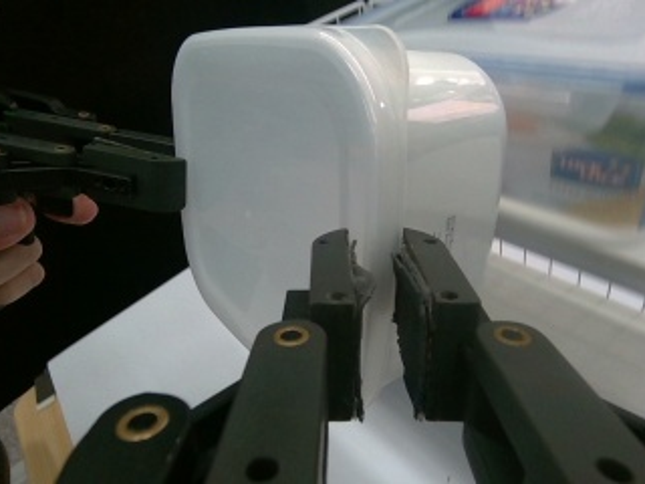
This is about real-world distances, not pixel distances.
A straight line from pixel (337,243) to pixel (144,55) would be forty-two inches long.
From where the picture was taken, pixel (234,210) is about seven inches away.
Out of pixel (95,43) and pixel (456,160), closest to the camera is pixel (456,160).
